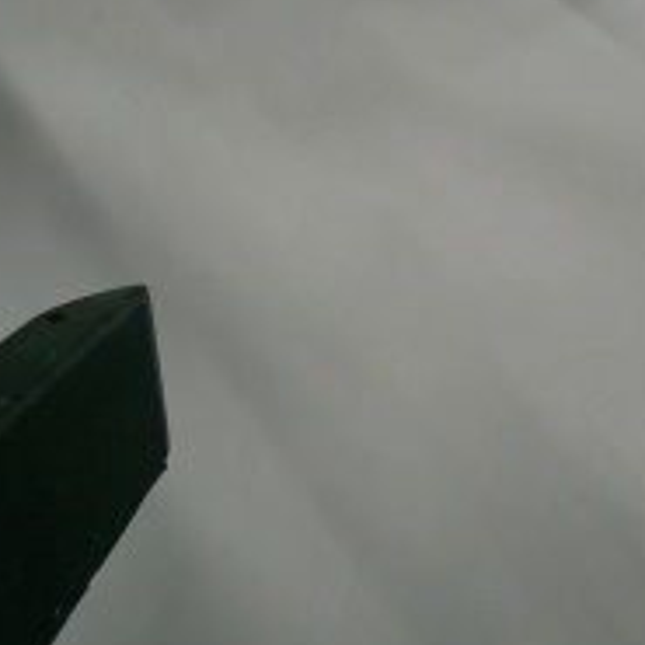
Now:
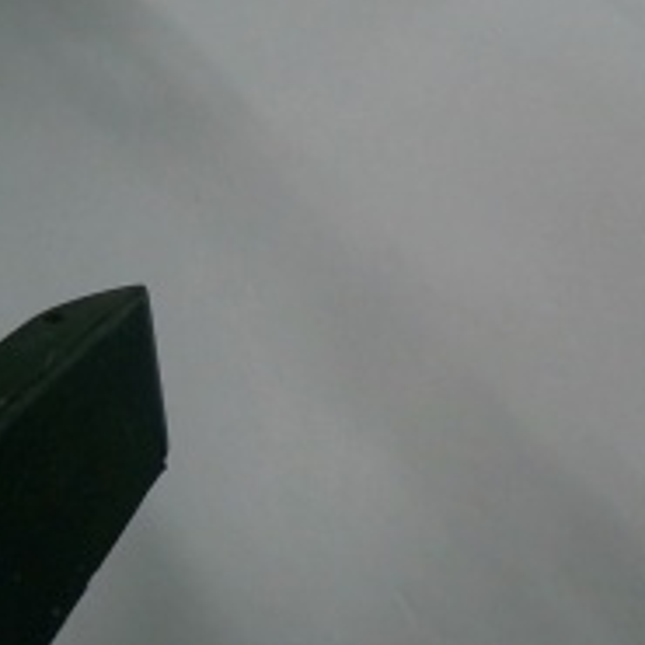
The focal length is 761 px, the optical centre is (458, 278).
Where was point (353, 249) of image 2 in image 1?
[377, 339]
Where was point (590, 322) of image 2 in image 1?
[626, 435]
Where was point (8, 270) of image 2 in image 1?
hidden
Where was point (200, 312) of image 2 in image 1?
[215, 402]
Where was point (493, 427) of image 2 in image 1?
[518, 550]
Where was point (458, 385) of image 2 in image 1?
[482, 500]
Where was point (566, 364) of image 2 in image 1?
[598, 482]
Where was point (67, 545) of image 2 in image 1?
on the gripper
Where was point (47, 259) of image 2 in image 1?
hidden
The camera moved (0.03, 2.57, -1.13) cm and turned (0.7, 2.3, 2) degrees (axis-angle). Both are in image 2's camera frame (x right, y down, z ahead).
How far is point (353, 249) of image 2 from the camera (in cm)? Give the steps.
Same point in image 1: (377, 339)
Lens distortion: small
Corrected for the turn = (377, 339) rotated by (-0.7, -2.3, -2) degrees = (348, 352)
Shift in y = 352 - 249 = 103 px
Pixels from centre = 352 - 278 = 74 px
Depth = (focal length * move down - pixels from centre * move ahead) / shift = (761 * 2.57 - 74 * (-1.13)) / 103 = (1955.77 - (-83.62)) / 103 = 2039.39 / 103 = 19.8 cm
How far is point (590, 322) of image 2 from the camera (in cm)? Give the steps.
Same point in image 1: (626, 435)
Lens distortion: small
Corrected for the turn = (626, 435) rotated by (-0.7, -2.3, -2) degrees = (600, 438)
Shift in y = 438 - 322 = 116 px
Pixels from centre = 438 - 278 = 160 px
Depth = (focal length * move down - pixels from centre * move ahead) / shift = (761 * 2.57 - 160 * (-1.13)) / 116 = (1955.77 - (-180.8)) / 116 = 2136.57 / 116 = 18.4 cm
